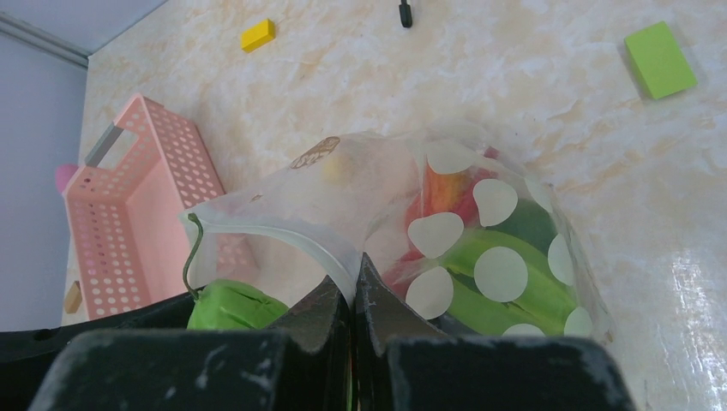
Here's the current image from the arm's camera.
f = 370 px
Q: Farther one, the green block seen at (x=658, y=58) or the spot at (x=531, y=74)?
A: The spot at (x=531, y=74)
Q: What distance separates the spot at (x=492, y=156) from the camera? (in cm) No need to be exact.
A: Around 32 centimetres
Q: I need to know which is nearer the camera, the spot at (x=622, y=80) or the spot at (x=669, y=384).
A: The spot at (x=669, y=384)
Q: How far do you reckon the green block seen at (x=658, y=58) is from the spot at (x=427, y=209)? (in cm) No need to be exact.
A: Around 21 centimetres
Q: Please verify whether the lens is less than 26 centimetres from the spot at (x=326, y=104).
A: No
